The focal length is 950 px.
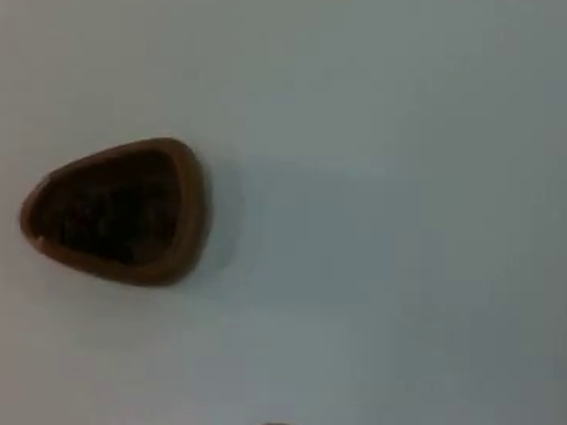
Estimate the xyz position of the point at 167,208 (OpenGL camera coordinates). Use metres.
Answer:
(-0.057, 0.002, -0.475)

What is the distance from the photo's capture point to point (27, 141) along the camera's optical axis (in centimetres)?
51.8

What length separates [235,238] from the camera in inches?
18.58

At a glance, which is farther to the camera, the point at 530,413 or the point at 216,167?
the point at 216,167

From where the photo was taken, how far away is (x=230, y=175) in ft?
1.59

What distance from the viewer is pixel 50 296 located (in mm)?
483

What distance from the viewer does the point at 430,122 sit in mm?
469

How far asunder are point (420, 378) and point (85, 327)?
0.17 metres

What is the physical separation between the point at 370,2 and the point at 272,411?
0.22 metres

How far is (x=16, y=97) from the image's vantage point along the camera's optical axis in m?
0.53

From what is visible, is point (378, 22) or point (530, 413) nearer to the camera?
point (530, 413)

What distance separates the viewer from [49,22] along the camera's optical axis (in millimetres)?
543

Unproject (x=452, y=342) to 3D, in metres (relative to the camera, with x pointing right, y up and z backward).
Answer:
(0.077, -0.059, -0.427)

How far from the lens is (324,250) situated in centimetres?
45.8

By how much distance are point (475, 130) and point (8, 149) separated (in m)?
0.25

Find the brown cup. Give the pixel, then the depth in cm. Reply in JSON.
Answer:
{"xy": [119, 210], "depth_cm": 48.2}

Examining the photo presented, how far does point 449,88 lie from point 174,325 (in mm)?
179
